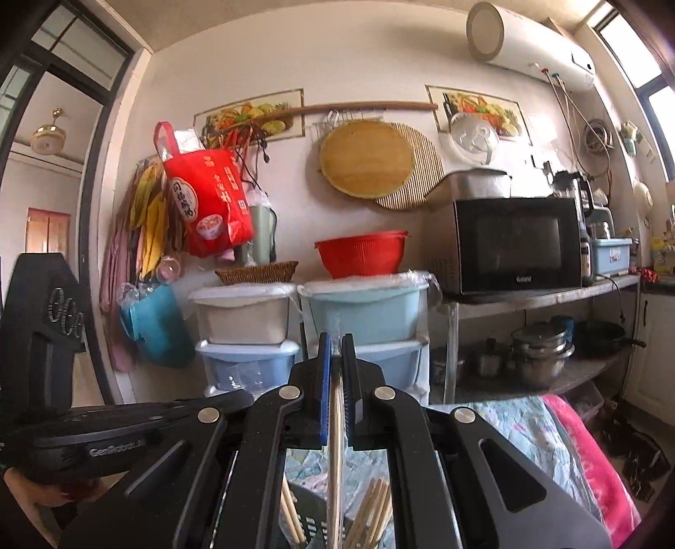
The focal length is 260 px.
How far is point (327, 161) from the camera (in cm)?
95.2
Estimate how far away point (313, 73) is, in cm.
97.5
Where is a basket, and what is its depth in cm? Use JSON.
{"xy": [378, 252], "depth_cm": 68.2}
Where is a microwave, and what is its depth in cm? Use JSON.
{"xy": [479, 245], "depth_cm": 60.6}
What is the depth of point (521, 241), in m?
0.55
